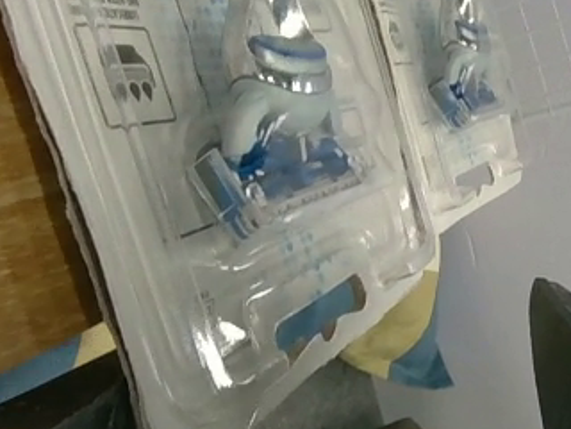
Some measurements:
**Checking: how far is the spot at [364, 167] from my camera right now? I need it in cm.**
15.8 centimetres.

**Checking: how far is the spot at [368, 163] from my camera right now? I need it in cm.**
16.1 centimetres.

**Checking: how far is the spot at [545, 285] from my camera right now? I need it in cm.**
12.9 centimetres.

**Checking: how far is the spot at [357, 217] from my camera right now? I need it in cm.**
15.2 centimetres.

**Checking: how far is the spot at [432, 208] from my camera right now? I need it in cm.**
19.3 centimetres.

